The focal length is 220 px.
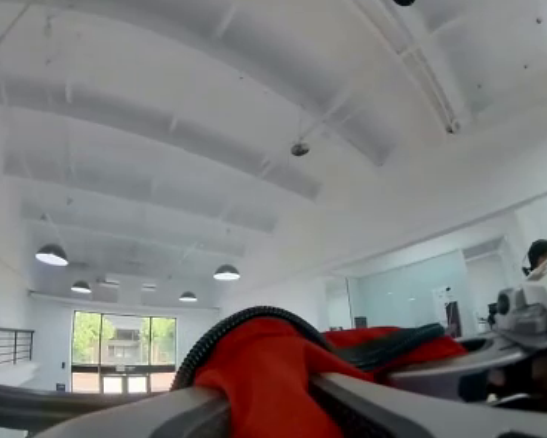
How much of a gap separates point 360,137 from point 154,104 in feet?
9.425

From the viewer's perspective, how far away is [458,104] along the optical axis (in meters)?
2.195

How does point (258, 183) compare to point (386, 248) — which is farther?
point (258, 183)

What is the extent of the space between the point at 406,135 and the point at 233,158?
2716 mm

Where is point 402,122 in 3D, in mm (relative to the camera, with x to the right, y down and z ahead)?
(1803, -1428, 2875)

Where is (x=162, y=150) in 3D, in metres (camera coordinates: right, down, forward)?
(-1.729, -1.108, 3.330)

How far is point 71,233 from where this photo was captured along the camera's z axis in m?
4.430

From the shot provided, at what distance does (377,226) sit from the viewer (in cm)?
337.1

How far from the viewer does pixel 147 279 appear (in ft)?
18.649

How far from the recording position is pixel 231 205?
4578 mm

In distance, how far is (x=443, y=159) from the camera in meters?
2.688

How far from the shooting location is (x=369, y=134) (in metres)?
3.145

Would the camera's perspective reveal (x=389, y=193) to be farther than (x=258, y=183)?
No

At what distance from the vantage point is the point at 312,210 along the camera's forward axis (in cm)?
457.8

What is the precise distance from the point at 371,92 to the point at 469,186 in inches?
67.71

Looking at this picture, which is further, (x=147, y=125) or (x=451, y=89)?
(x=147, y=125)

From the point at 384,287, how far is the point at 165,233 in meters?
5.455

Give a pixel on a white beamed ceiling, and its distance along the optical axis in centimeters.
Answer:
(174,104), 270.4 centimeters
